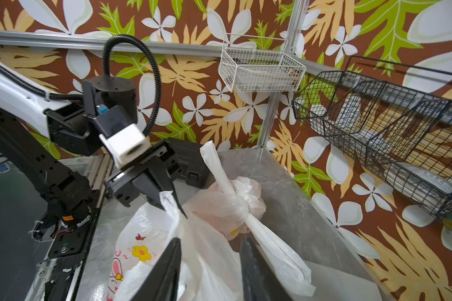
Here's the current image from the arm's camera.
Sideways distance, fingertips to the knot at pixel (240, 206)?
right 68 mm

